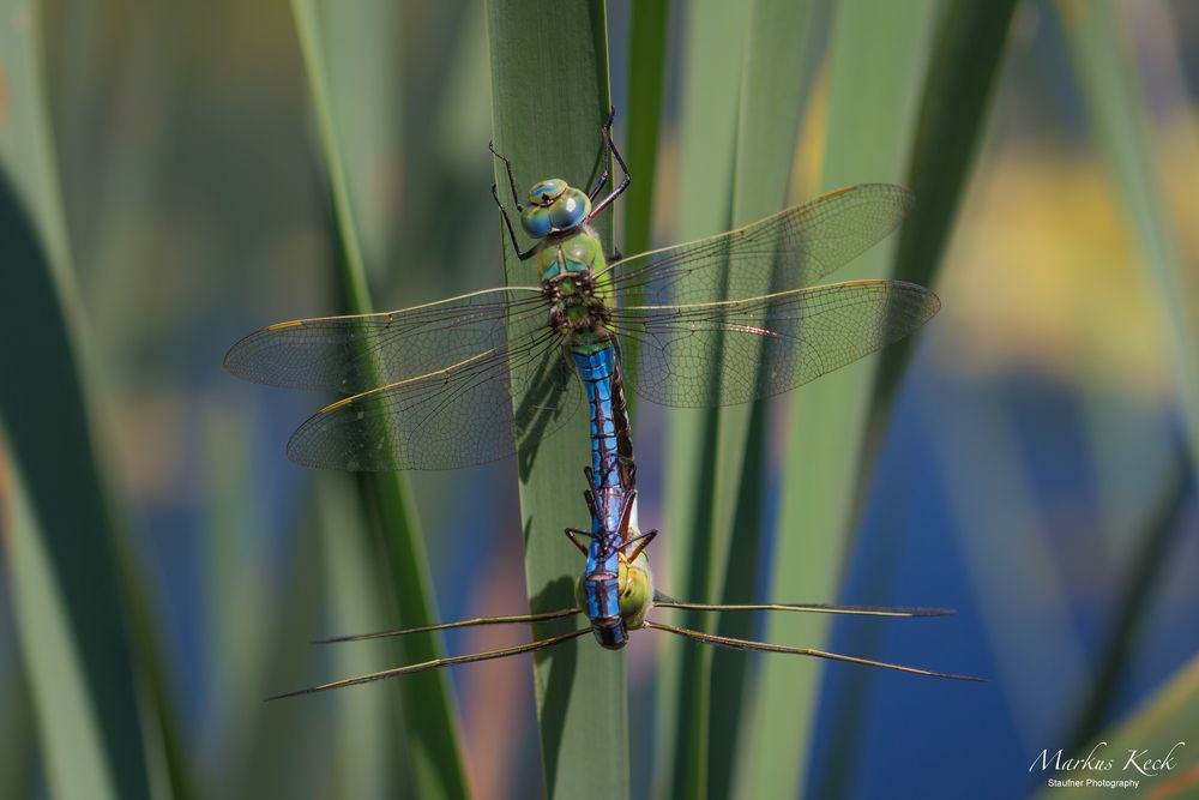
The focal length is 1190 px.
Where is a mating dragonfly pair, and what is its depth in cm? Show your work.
Location: (573, 355)
Edges: (291, 445), (927, 289)
Size in pixels = √((927 − 291)² + (445 − 289)²) = 655 px
Real size ≈ 9.5 cm
Depth = focal length × real size / size in pixels = 1190 × 9.5 / 655 = 17.3 cm
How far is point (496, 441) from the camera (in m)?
0.177
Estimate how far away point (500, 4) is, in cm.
13.8
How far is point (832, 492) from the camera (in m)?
0.156
